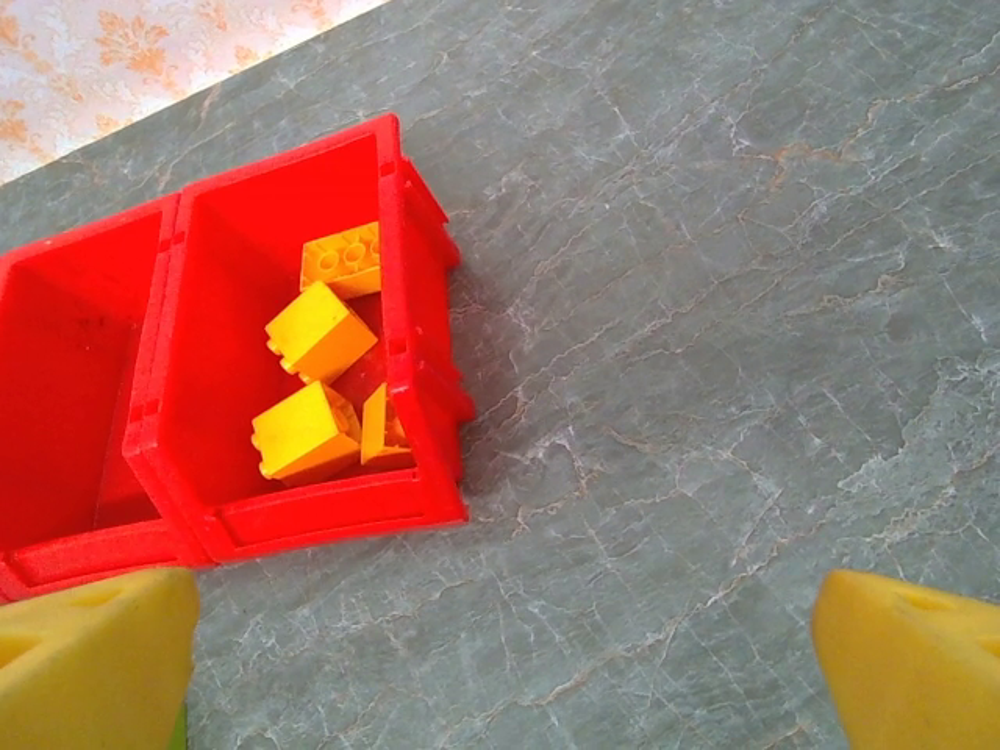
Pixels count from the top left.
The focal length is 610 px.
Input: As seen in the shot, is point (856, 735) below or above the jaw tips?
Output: below
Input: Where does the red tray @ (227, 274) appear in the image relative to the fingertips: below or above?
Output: above
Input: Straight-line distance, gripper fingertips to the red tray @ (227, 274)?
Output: 27.4 centimeters
